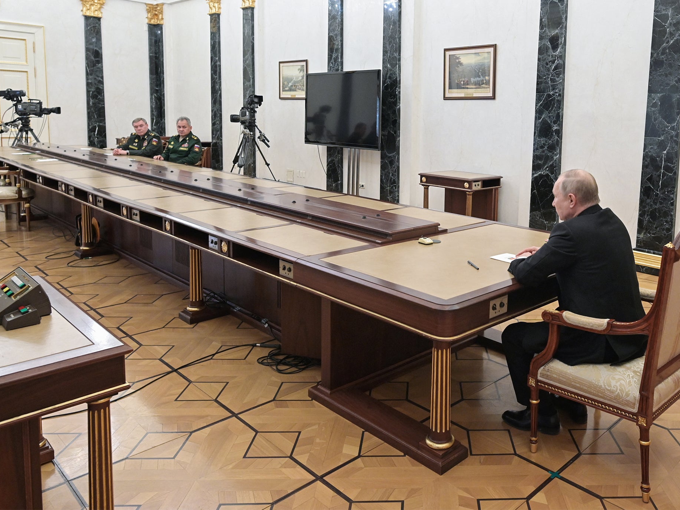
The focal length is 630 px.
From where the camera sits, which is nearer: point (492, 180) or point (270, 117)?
point (492, 180)

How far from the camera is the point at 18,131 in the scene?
8875mm

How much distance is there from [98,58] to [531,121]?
7.75m

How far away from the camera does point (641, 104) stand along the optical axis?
17.0 ft

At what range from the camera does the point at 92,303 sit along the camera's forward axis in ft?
14.7

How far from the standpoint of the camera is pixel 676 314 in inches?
88.9

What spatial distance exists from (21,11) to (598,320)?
10.4m

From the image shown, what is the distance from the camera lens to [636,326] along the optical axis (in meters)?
2.21

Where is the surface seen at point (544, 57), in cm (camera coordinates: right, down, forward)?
(188, -181, 575)

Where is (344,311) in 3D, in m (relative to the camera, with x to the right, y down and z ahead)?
(0.02, 0.26, 2.91)

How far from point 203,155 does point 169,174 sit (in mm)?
3005

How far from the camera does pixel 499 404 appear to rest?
115 inches

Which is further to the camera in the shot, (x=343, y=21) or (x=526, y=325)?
(x=343, y=21)

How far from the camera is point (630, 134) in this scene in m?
5.30

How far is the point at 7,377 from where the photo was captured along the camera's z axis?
1.46m

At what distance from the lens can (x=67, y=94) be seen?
10.4 metres

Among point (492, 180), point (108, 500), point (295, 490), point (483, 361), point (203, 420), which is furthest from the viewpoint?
point (492, 180)

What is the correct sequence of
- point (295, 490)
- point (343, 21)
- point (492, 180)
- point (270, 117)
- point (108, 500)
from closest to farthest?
point (108, 500), point (295, 490), point (492, 180), point (343, 21), point (270, 117)

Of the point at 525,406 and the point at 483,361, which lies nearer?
the point at 525,406

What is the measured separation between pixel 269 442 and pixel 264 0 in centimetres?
782

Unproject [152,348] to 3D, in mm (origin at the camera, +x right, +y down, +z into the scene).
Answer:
(-1080, 542, 3638)

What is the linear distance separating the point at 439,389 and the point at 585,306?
0.65 metres

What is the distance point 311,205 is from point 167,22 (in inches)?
334
